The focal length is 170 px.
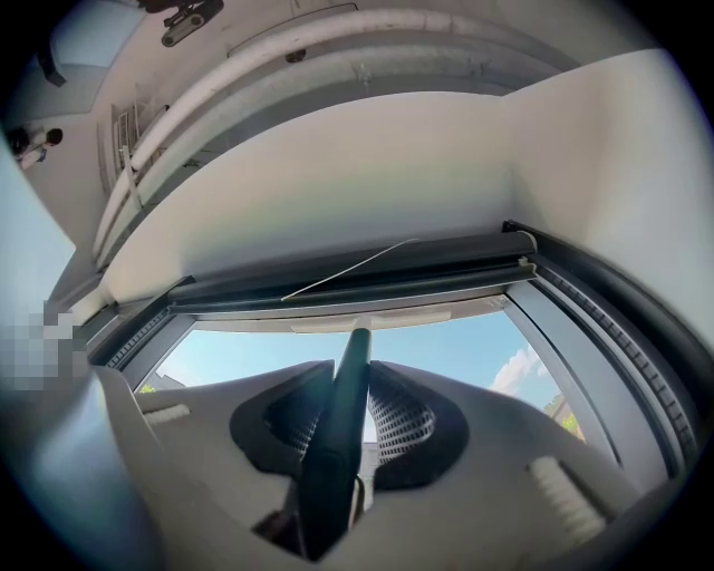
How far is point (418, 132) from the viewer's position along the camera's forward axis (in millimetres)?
214

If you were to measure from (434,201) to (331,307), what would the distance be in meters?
0.256

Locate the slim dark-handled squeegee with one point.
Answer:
(335, 446)

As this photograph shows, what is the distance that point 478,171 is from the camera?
0.756ft

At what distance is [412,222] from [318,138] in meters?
0.223

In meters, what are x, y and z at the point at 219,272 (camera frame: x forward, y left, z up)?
(0.396, 0.366, 0.024)

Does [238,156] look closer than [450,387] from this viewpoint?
No

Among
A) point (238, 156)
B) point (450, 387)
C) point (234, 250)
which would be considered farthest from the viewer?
point (234, 250)

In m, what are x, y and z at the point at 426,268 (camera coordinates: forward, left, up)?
(0.216, -0.100, 0.018)

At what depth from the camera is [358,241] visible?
32.4 cm

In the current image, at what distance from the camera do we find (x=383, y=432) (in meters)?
0.085

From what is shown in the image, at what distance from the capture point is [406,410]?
0.068 metres

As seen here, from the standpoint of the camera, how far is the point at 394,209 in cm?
28.7

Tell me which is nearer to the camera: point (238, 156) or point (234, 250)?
point (238, 156)

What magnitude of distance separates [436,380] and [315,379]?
64 mm

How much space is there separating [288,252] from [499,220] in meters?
0.447

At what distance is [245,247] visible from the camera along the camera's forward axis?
351 mm

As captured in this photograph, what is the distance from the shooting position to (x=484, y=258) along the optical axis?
204 millimetres
